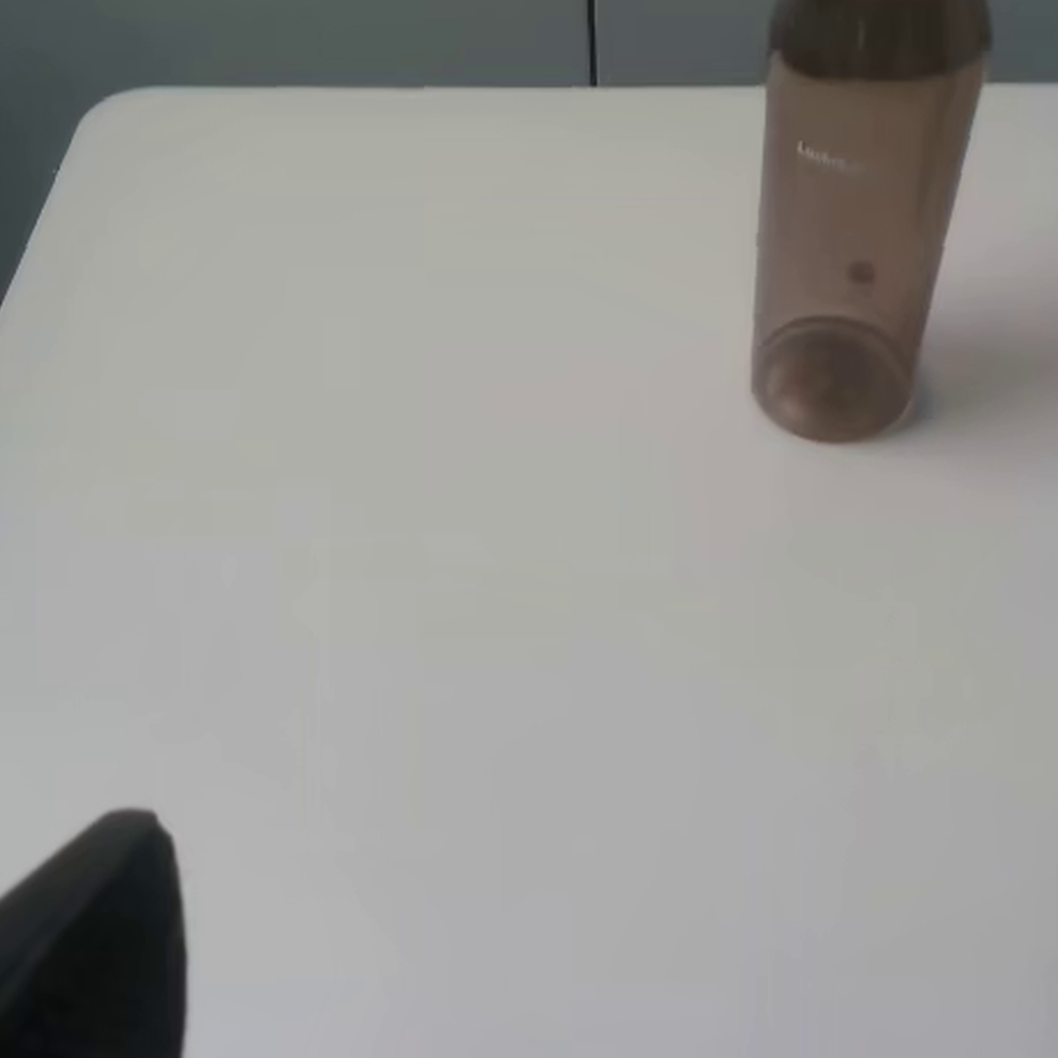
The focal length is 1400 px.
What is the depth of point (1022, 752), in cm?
44.0
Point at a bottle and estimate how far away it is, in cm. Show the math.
Pixel: (865, 192)
Edges: (762, 189), (955, 200)
Apparent size = √((955 − 762)² + (200 − 189)²) = 193 px
Actual size ≈ 6.1 cm
Distance = focal length × actual size ÷ apparent size = 1400 × 6.1 ÷ 193 = 44.2 cm
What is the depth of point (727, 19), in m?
0.77
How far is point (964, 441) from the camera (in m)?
0.52
